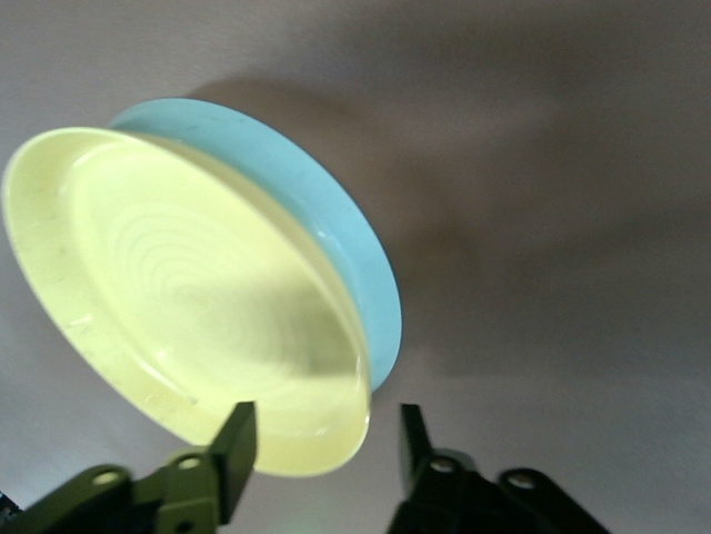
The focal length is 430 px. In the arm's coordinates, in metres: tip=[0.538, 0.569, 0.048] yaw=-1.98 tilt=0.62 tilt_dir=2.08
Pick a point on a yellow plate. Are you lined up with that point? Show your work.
Yellow plate: pixel (181, 280)
Going straight down, the gripper lands at: (355, 378)
Error right in the image: about -0.092 m
Error up in the image: about 0.022 m
Image right, in the arm's axes = (cos(yaw), sin(yaw)) = (cos(-1.98), sin(-1.98)) = (-0.398, -0.917)
Image up, in the arm's axes = (-sin(yaw), cos(yaw)) = (0.917, -0.398)
Move = error right * image right + error up * image up = -0.092 * (-0.398, -0.917) + 0.022 * (0.917, -0.398) = (0.057, 0.076) m
Target = tip + move = (0.538, 0.569) + (0.057, 0.076) = (0.595, 0.645) m
Distance to move = sqrt(0.057^2 + 0.076^2) = 0.095 m
Lined up (within 0.02 m)? 0.095 >= 0.02, so no
